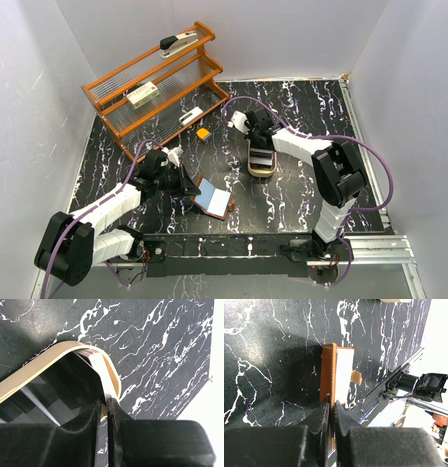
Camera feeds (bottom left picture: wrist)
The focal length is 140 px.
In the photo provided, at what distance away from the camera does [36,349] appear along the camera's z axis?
143 mm

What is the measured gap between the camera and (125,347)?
21.2 centimetres

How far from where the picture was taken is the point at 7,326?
0.122 m

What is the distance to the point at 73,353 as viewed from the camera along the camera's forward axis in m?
0.152

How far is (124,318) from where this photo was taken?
191 millimetres

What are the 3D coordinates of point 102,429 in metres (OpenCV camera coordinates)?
(-0.019, 0.086, 0.262)

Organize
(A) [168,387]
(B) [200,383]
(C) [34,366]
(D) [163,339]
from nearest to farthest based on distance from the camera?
1. (C) [34,366]
2. (D) [163,339]
3. (A) [168,387]
4. (B) [200,383]

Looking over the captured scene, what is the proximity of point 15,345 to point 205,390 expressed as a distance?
609mm

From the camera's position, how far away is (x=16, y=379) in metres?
0.122

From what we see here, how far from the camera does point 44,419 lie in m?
0.177

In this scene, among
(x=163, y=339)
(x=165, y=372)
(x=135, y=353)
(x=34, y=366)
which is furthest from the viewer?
(x=165, y=372)

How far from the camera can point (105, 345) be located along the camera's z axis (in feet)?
0.626

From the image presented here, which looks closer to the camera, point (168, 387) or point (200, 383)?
point (168, 387)

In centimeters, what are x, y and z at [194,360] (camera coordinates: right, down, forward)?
(22.7, -6.6, 37.5)

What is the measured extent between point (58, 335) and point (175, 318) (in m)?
0.219

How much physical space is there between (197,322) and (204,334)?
0.061m

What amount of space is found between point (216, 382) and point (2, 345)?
2.052ft

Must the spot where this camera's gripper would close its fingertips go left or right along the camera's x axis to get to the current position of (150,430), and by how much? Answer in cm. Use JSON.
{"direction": "right", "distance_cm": 1.7}

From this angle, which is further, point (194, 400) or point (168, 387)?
point (194, 400)

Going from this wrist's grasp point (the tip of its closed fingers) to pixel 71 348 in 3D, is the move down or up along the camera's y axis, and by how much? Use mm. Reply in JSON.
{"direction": "up", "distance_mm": 51}

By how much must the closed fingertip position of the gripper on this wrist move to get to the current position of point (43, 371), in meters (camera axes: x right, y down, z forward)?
(-0.068, -0.031, 0.004)

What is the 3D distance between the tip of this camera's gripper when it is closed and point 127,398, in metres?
0.125

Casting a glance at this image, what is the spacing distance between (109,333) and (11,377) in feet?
0.412

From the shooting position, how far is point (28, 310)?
126 millimetres

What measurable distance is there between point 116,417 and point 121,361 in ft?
0.470

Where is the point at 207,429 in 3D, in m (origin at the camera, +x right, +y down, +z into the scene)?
(0.316, 0.150, 0.452)

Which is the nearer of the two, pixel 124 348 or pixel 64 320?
pixel 64 320
